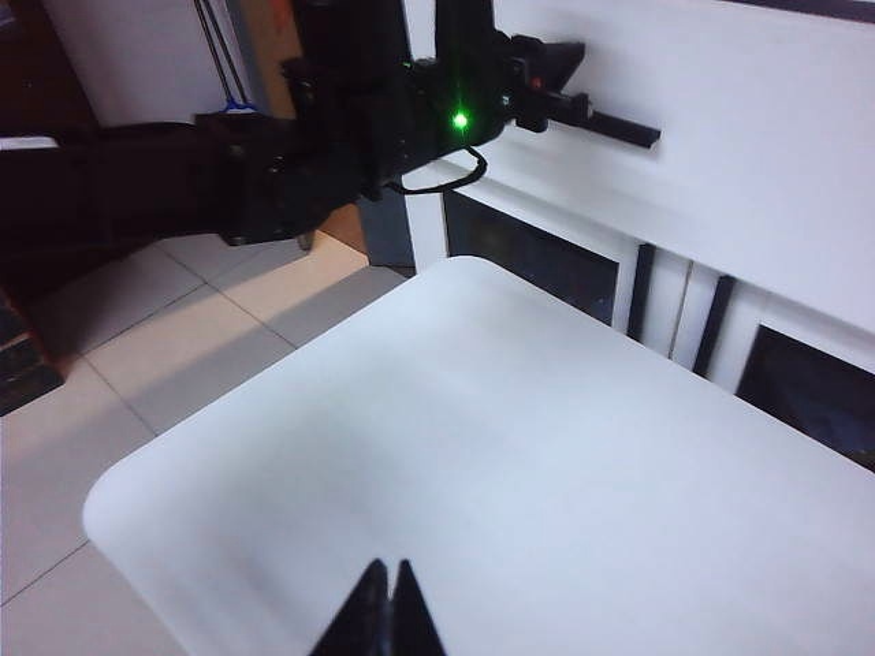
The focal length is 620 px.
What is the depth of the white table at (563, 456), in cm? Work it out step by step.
Physical size ≈ 60.5 cm
Endpoints: (126, 456), (844, 456)
Apparent size = 844 - 126 = 718 px
Distance = focal length * physical size / apparent size = 620 * 60.5 / 718 = 52.2 cm
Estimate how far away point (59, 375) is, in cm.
178.3
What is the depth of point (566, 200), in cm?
62.8
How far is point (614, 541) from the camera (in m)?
0.462
